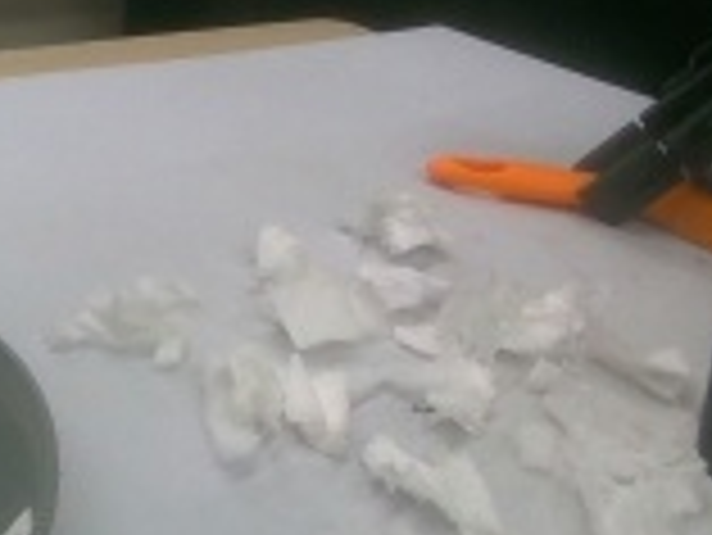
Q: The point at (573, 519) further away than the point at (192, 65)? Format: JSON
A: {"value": false}
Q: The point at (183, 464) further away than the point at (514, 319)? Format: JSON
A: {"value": false}
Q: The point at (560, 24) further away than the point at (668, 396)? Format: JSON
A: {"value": true}
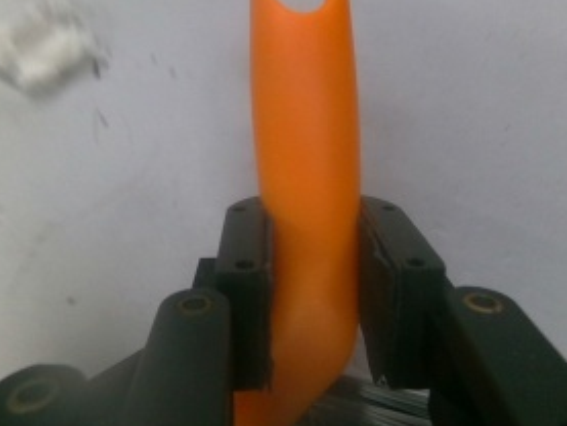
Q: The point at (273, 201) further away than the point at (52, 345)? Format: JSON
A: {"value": false}
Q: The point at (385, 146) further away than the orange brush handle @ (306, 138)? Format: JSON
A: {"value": true}
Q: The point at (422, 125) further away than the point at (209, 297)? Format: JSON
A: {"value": true}
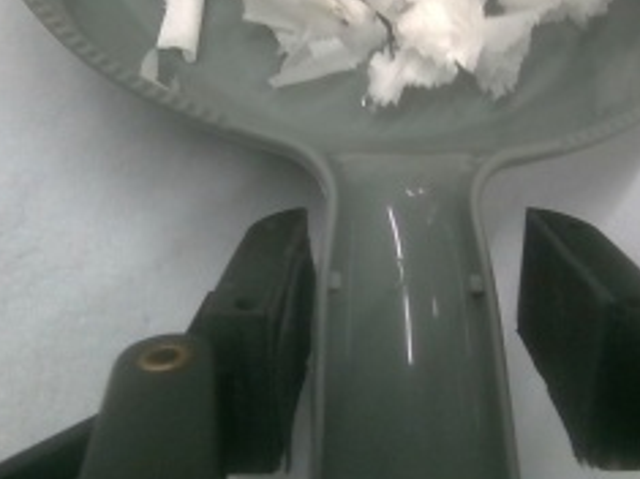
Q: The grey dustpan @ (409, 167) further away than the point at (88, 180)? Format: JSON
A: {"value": false}
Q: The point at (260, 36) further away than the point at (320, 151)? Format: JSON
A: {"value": true}
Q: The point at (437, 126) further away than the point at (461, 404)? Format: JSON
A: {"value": true}
